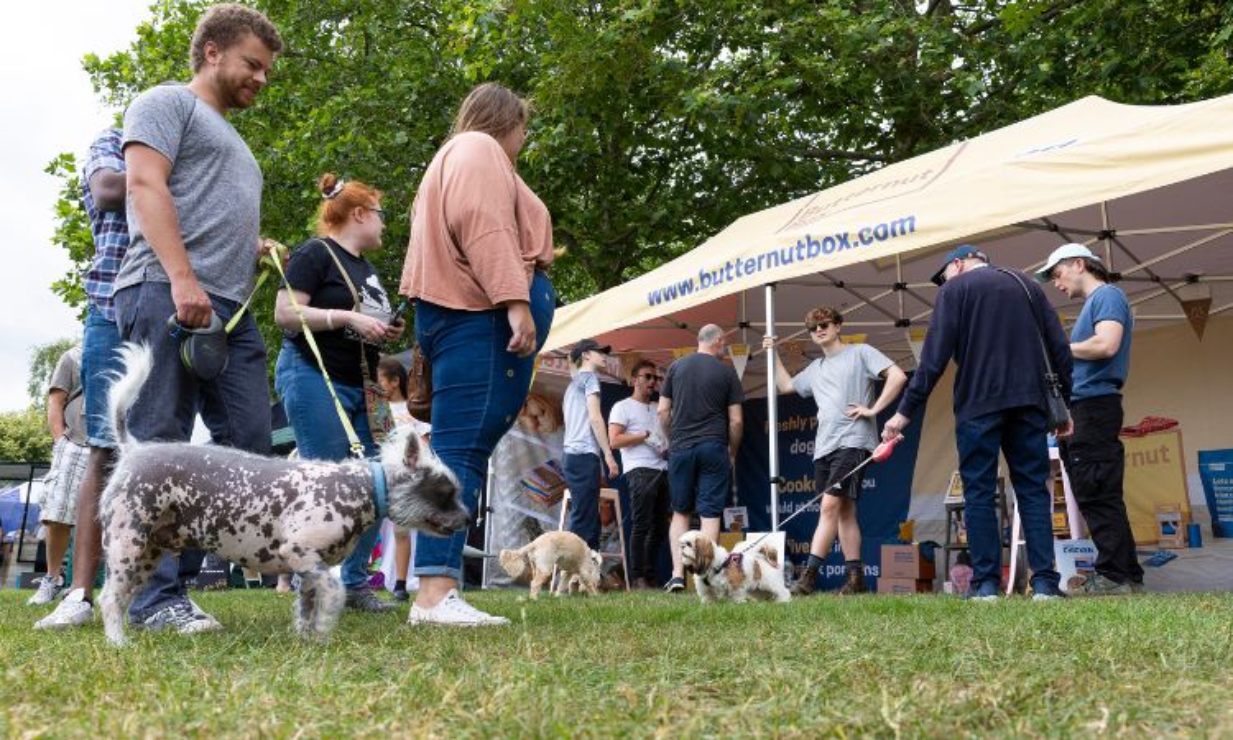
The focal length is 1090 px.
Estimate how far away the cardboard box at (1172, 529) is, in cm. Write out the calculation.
Opposite edges: (1172, 504), (1172, 549)
Actual size ≈ 32.3 cm
Size in pixels = 549 − 504 = 45 px
Depth = focal length × actual size / size in pixels = 1090 × 32.3 / 45 = 782.4 cm
